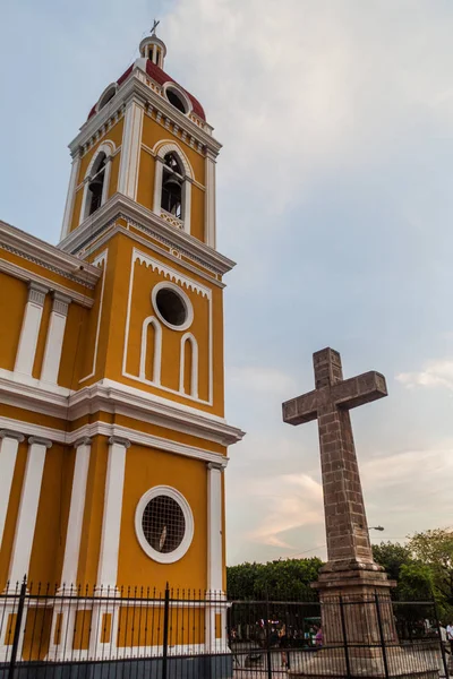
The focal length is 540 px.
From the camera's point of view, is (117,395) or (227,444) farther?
(227,444)

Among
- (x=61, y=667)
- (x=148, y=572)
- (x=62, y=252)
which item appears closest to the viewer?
(x=61, y=667)

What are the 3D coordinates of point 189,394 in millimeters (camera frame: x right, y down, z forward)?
(-1109, 1655, 16141)

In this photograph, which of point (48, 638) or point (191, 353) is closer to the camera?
point (48, 638)

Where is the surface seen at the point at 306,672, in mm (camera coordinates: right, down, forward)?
(1662, 6941, 11148)

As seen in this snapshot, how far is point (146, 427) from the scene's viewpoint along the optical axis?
14031 mm

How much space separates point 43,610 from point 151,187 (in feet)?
42.9

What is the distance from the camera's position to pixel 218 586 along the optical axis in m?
14.0

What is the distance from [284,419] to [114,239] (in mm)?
7316

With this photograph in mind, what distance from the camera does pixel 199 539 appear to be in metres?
14.3

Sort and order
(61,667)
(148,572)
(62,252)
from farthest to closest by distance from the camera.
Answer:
1. (62,252)
2. (148,572)
3. (61,667)

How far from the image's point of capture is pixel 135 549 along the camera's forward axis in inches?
499

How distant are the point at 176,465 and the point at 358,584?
5.51 meters

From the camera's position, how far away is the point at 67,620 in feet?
36.5

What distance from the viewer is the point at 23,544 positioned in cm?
1181

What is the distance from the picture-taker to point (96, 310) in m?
15.4

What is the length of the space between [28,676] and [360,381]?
377 inches

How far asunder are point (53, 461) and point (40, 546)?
6.52 feet

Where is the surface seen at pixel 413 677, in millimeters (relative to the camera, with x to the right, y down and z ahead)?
(3840, 6927, 10977)

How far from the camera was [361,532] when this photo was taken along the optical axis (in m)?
12.2

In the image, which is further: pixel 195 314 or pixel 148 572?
pixel 195 314

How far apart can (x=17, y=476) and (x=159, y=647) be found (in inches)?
198

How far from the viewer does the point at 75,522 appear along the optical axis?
1234cm
